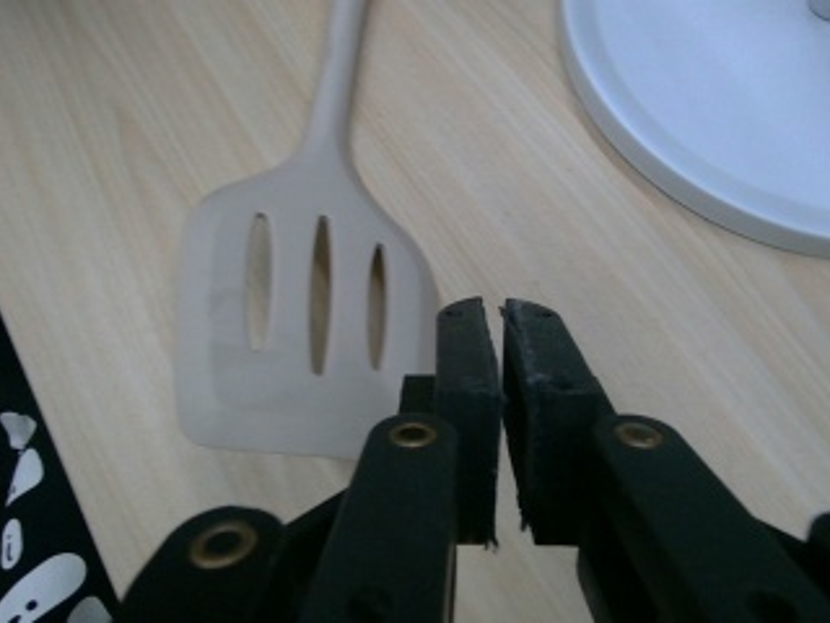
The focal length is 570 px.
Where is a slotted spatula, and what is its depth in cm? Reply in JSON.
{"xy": [273, 398], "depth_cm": 14.2}
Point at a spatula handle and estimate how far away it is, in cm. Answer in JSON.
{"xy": [330, 123], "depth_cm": 20.7}
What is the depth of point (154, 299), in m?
0.195
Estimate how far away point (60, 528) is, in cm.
18.8
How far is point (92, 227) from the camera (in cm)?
20.4
